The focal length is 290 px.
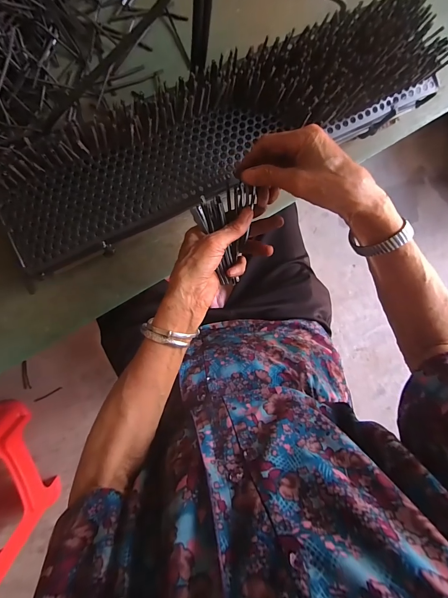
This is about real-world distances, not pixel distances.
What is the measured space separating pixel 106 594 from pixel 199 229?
0.311 metres

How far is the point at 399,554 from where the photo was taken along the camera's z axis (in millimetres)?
194

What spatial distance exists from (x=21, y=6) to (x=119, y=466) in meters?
0.606

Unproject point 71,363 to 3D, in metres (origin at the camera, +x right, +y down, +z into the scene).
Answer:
(-0.543, 0.215, 1.020)

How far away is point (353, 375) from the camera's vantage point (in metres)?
1.230

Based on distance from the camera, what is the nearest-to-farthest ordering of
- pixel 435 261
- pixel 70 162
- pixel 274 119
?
pixel 70 162 < pixel 274 119 < pixel 435 261

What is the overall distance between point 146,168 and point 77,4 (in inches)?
11.61

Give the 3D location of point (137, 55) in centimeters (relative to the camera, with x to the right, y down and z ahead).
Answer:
(-13.2, -37.1, 38.7)

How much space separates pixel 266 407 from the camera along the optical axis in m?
0.341

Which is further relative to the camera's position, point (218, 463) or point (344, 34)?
point (344, 34)

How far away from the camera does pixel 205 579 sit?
212 mm

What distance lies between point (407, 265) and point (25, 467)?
112.0cm

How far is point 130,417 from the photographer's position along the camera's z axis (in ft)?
1.050

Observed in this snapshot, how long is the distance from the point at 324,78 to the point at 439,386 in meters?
0.363

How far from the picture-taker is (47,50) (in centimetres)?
36.1

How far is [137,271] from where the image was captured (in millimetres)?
437

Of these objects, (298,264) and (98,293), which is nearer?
(98,293)

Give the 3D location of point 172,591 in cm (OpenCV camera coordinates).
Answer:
(-3.4, 18.1, 20.6)

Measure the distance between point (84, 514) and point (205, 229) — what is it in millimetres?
302

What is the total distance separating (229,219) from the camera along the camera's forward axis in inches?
13.07

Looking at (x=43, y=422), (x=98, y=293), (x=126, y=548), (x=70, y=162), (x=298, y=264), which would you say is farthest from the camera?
(x=43, y=422)

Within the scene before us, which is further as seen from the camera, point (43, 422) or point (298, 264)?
point (43, 422)

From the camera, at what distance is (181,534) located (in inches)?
9.30
